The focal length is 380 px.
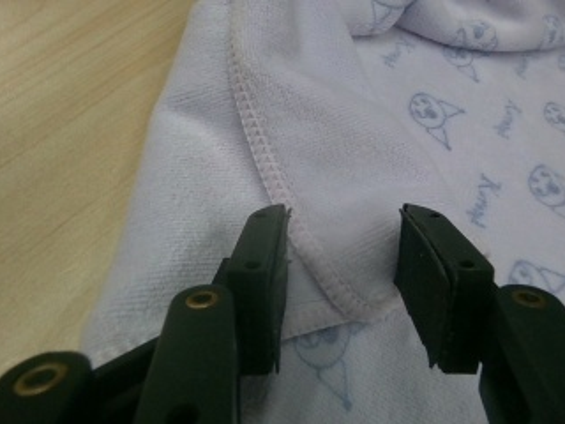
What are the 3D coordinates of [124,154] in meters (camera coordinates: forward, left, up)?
(0.123, 0.049, 0.018)

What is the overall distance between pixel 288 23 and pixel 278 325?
112 mm

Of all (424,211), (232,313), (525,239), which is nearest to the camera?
(232,313)

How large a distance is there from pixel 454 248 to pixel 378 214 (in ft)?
0.105

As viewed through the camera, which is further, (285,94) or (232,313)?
(285,94)

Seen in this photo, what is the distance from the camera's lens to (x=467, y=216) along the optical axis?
0.425 ft

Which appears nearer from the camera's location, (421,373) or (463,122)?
(421,373)

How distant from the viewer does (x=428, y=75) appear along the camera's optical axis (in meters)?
0.168

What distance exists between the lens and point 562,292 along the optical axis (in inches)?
4.80

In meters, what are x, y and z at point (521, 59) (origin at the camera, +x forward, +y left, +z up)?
(0.191, -0.125, 0.080)

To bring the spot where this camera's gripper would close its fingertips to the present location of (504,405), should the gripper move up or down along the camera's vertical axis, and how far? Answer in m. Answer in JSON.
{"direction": "down", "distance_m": 0.025}

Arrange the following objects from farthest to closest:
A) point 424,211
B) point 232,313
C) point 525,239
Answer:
point 525,239, point 424,211, point 232,313

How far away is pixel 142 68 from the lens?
148mm

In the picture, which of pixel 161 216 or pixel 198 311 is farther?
pixel 161 216

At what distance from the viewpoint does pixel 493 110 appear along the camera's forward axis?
16.7 cm

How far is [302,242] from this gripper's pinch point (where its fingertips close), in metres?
0.020

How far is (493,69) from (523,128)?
0.115ft

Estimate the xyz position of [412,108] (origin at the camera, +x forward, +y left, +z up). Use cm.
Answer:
(15.7, -5.5, 4.3)

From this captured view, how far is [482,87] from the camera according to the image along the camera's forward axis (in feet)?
0.565

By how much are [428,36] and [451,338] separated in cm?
15.6

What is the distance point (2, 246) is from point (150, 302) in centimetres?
5.3

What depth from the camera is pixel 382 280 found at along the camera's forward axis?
98 mm

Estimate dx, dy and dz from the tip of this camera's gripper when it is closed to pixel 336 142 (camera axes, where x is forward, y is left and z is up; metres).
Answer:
(0.007, 0.001, 0.028)

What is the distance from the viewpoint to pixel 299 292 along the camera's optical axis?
9.5 cm

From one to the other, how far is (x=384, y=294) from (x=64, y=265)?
0.293 feet

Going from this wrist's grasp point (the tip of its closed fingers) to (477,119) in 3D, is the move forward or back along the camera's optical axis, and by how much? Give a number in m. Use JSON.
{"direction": "forward", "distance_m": 0.051}

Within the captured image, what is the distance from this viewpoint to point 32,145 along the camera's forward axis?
124mm
